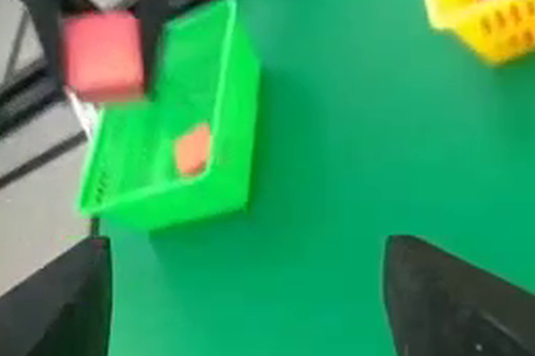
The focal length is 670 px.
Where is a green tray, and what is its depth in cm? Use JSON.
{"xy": [138, 194], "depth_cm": 41.9}
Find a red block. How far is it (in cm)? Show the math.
Position in the image: (100, 36)
Opposite edges: (98, 12), (107, 101)
Size in the image = sqrt((107 - 98)^2 + (101 - 12)^2) = 89 px
Actual size ≈ 3.8 cm
Distance = focal length * actual size / size in the image = 670 * 3.8 / 89 = 28.6 cm
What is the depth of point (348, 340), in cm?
34.4
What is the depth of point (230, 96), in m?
0.422
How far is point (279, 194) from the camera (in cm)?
42.2
